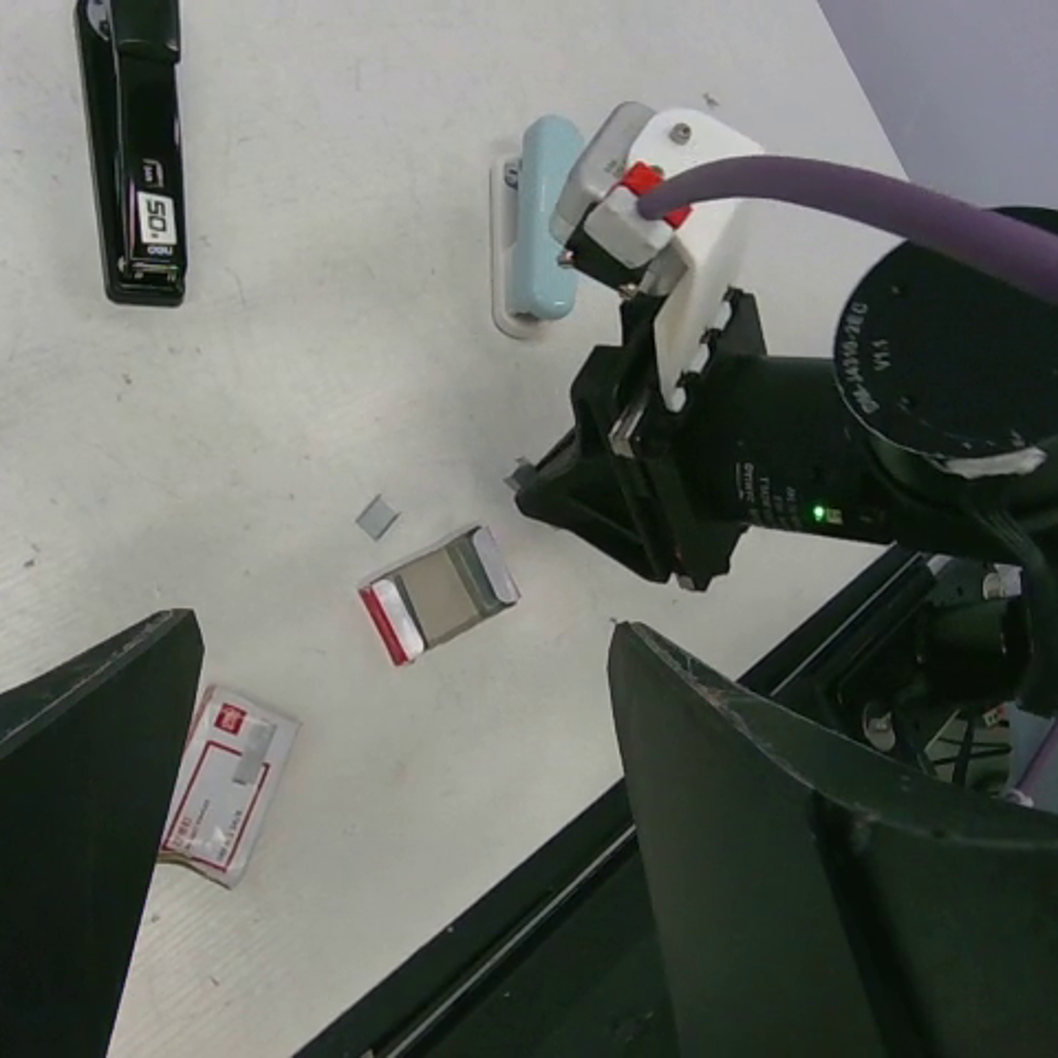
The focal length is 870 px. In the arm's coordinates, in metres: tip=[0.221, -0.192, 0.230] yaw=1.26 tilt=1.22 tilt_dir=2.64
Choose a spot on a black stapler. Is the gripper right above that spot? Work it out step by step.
Black stapler: pixel (128, 38)
Where the gripper would land: (163, 723)
Offset right in the image ≈ -0.051 m
Offset up in the image ≈ 0.253 m
Image right, in the arm's axes = (cos(yaw), sin(yaw)) = (cos(1.26), sin(1.26)) = (0.306, 0.952)
Image up, in the arm's axes = (-sin(yaw), cos(yaw)) = (-0.952, 0.306)
Move = offset right · image right + offset up · image up = -0.051 · (0.306, 0.952) + 0.253 · (-0.952, 0.306) = (-0.256, 0.029) m
New position = tip + move = (0.221, -0.192) + (-0.256, 0.029) = (-0.035, -0.163) m
Distance to move = √((-0.256)² + 0.029²) = 0.258 m
Lined up (within 0.02 m)? 0.258 ≥ 0.02, so no
